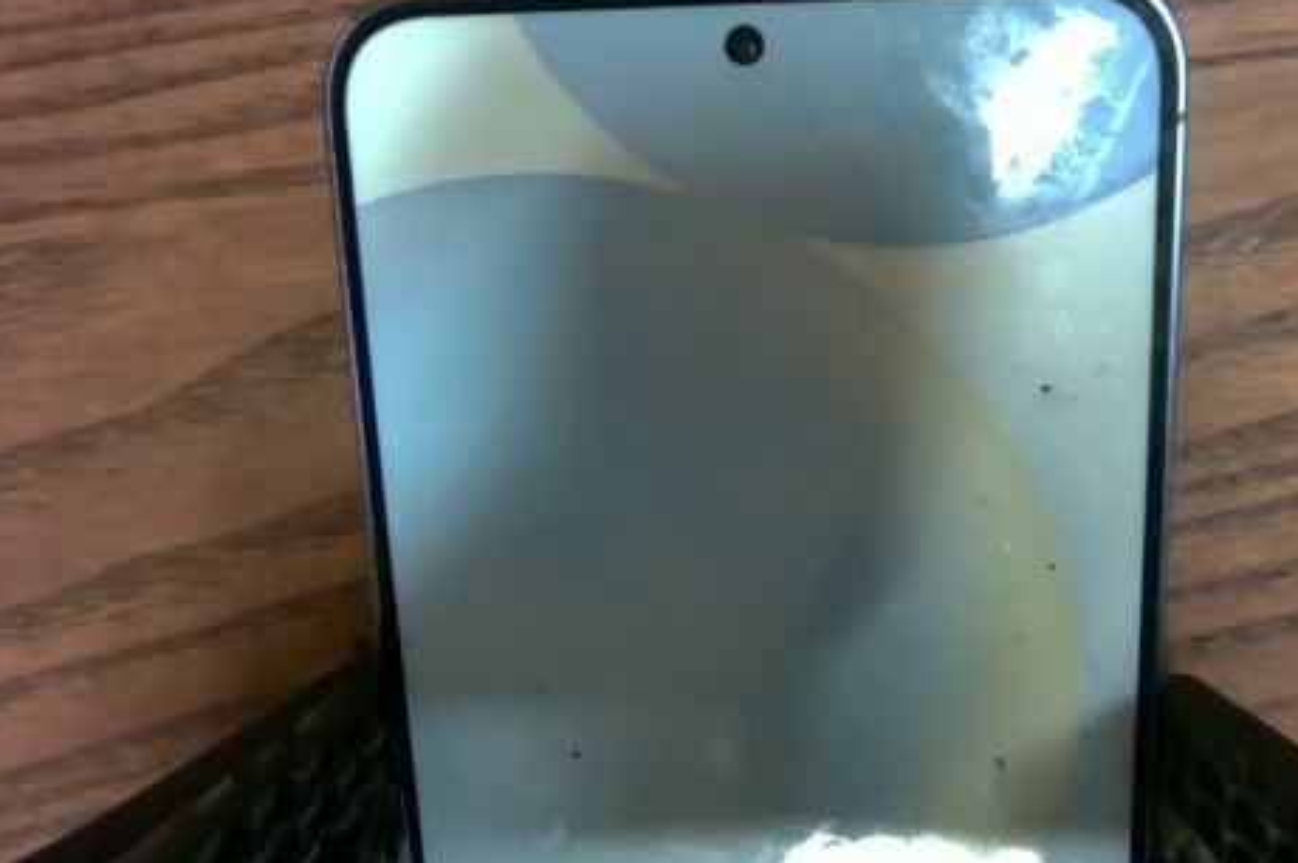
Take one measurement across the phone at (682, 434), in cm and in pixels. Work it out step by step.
Real span ≈ 7.6 cm
Endpoints: (363, 438), (1172, 430)
Span in the image = √((1172 − 363)² + (438 − 430)²) = 809 px
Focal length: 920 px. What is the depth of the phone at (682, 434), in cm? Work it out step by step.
Distance = focal length × real span ÷ span in the image = 920 × 7.6 ÷ 809 = 8.6 cm
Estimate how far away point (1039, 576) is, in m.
0.086
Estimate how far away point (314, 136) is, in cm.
9.0
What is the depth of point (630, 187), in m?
0.081
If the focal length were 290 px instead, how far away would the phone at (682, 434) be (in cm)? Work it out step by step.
Distance = focal length × real span ÷ span in the image = 290 × 7.6 ÷ 809 = 2.7 cm
